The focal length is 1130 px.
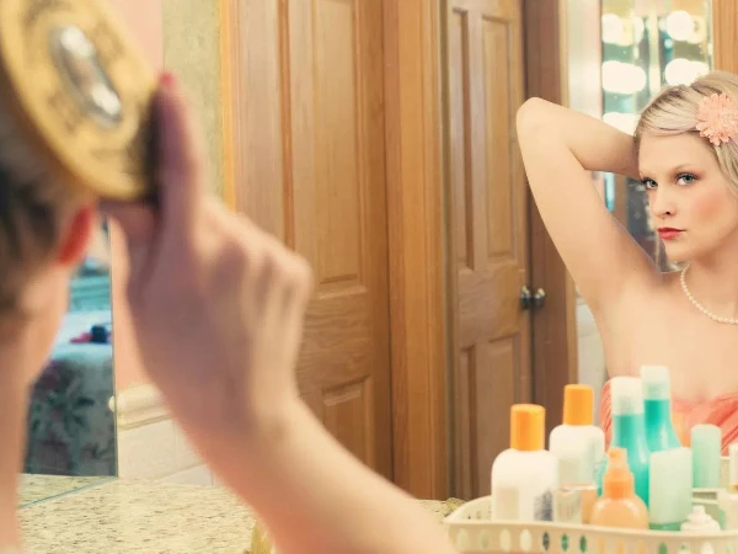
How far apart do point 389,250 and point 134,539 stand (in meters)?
1.48

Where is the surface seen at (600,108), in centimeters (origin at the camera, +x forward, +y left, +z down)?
(216, -44, -32)

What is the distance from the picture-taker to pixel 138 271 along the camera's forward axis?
0.99 ft

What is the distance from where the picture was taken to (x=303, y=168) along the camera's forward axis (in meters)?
2.22

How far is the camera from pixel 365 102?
2459mm

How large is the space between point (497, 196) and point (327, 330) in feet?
1.67

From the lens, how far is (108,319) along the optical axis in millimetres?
1268

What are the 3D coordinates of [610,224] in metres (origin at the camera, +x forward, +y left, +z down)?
(1.34, -0.29, -0.06)

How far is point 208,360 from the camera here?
0.30m

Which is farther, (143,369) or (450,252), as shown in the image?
(450,252)

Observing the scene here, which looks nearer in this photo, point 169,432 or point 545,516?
point 545,516

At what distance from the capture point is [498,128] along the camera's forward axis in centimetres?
251

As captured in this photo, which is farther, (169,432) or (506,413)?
(506,413)

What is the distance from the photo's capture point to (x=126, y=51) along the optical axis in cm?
29

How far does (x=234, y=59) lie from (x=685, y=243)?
96cm

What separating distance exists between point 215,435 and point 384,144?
2.23 meters

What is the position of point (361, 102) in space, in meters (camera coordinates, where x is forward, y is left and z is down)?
(2.44, 0.02, -0.38)

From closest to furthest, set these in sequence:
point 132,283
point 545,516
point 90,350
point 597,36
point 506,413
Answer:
1. point 132,283
2. point 545,516
3. point 90,350
4. point 597,36
5. point 506,413

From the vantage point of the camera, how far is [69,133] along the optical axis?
26 cm

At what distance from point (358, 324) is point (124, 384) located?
3.37 ft

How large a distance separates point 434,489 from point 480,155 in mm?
763

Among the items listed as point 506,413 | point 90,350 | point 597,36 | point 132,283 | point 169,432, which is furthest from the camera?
point 506,413

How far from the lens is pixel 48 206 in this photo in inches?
11.3
